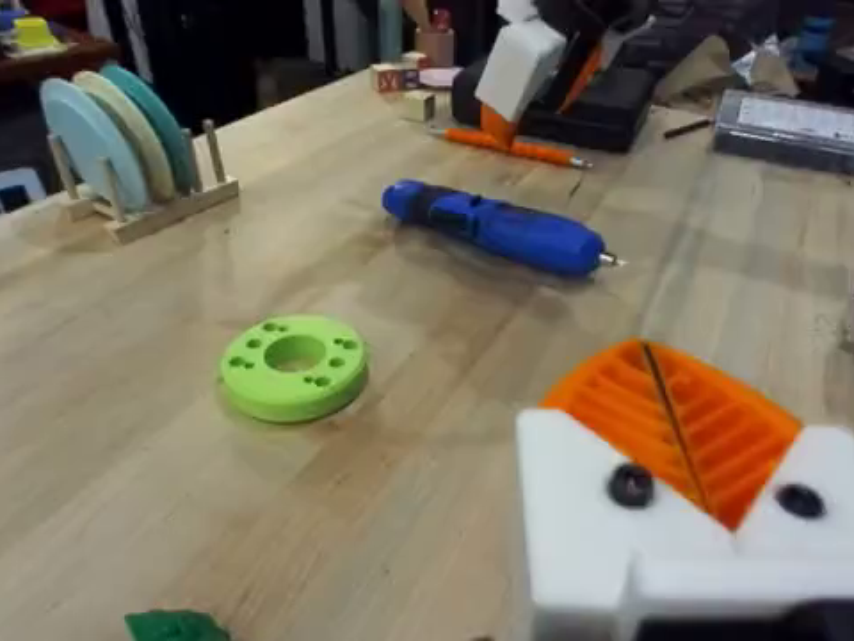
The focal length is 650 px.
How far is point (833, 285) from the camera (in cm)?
56.4
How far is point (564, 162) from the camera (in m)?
0.730
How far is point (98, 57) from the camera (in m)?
1.375
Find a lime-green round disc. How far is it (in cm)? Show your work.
Location: (294, 362)
Endpoints: (222, 375), (367, 362)
Size in pixels = sqrt((367 - 222)^2 + (375 - 362)^2) = 146 px
Real size ≈ 8.6 cm
Distance from the camera = focal length * real size / size in pixels = 650 * 8.6 / 146 = 38.3 cm
